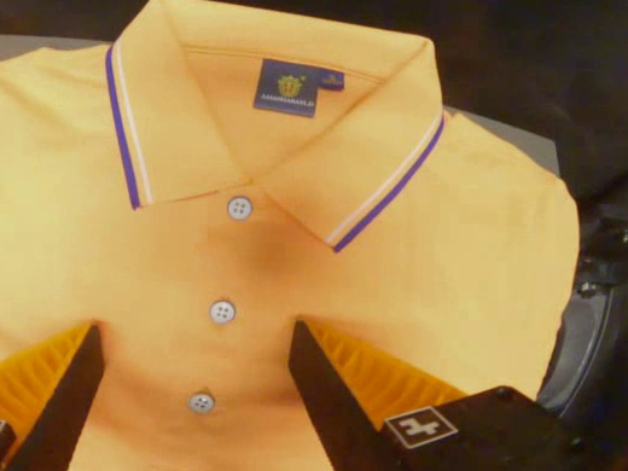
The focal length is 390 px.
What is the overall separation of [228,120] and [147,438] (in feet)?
0.505

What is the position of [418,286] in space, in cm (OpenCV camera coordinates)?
(4.5, 2.5, 15.9)

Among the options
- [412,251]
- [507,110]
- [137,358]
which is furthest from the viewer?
[507,110]

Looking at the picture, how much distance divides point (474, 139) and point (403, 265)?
0.083 meters

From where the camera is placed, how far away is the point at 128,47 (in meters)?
0.141

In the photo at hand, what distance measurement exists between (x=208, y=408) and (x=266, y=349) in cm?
3.5

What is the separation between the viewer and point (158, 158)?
0.460 ft

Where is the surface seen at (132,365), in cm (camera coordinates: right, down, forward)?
(-6.3, 5.9, 12.8)

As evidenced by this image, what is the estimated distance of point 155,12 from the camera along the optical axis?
0.468 ft

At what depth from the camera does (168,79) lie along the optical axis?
5.66 inches

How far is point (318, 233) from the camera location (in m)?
0.149

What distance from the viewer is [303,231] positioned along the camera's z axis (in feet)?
0.498

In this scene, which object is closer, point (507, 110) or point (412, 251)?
point (412, 251)

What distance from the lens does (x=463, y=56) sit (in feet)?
1.898

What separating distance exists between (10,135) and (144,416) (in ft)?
0.499

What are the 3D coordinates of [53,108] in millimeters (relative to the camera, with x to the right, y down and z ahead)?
(-114, -64, 137)

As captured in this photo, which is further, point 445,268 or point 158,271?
point 445,268

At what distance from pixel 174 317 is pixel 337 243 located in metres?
0.069

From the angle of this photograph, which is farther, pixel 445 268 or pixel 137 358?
pixel 445 268

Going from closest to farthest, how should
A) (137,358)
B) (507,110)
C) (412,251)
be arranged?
(137,358)
(412,251)
(507,110)

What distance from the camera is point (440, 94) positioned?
171mm

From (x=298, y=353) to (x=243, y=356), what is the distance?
0.068ft

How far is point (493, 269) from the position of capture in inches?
6.70
